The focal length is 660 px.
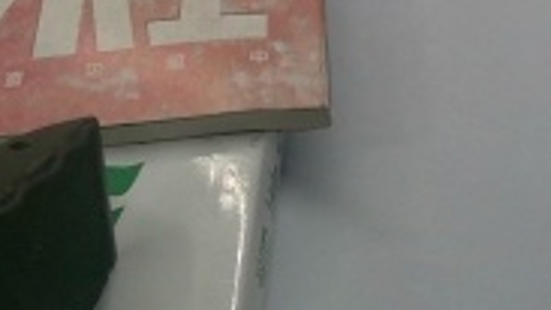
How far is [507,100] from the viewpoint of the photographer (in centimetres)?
12.2

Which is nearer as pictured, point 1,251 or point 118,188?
point 1,251

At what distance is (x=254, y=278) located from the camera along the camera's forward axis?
102 mm

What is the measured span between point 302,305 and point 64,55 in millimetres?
57

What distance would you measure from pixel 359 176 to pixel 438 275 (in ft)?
0.075

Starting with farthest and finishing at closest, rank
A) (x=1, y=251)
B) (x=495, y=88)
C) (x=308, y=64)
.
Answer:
1. (x=495, y=88)
2. (x=308, y=64)
3. (x=1, y=251)

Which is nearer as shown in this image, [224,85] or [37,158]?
[37,158]

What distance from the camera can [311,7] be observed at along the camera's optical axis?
0.108 m

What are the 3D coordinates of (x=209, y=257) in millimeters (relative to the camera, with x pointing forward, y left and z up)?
(100, 9, -15)

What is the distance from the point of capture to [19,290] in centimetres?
7.3

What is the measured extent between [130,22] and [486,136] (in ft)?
0.220

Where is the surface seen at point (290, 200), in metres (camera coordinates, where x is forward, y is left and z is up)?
(0.121, -0.003, -0.008)

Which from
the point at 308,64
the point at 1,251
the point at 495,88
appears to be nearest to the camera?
the point at 1,251

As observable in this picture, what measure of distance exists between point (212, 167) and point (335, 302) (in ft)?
0.102

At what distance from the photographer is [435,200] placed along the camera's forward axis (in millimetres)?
116

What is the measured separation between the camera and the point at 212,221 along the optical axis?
10.2 centimetres

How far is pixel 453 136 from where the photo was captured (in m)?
0.121

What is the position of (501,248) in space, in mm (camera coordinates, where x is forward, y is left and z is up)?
(111, -39, -16)

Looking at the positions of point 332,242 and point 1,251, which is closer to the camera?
point 1,251

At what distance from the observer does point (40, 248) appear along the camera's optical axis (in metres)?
0.076

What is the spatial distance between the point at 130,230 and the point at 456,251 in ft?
0.176

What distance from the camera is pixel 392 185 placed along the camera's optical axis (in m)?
0.119

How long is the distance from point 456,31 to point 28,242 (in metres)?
0.092
